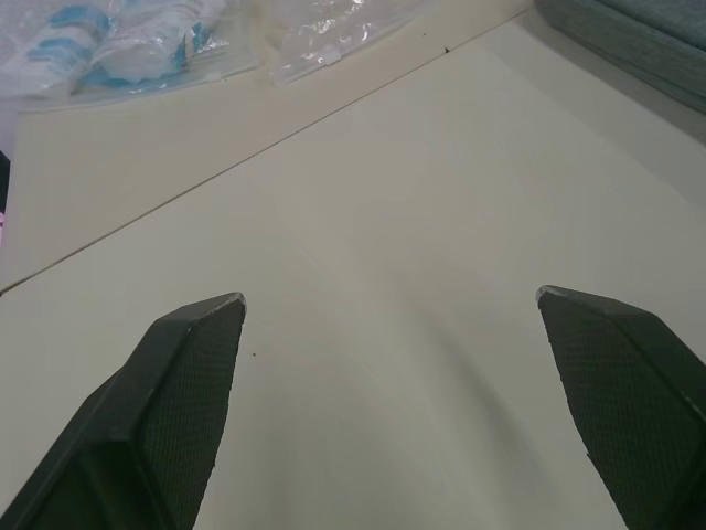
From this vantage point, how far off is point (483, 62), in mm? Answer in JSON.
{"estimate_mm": 288}
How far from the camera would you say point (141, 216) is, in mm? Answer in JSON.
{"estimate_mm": 288}
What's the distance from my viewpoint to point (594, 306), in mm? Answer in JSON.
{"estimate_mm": 79}
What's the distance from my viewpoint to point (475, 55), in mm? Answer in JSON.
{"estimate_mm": 294}
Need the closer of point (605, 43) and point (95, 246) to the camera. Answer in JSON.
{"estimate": "point (605, 43)"}
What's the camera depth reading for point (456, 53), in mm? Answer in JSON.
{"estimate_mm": 303}
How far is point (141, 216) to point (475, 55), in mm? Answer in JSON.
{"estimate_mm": 251}
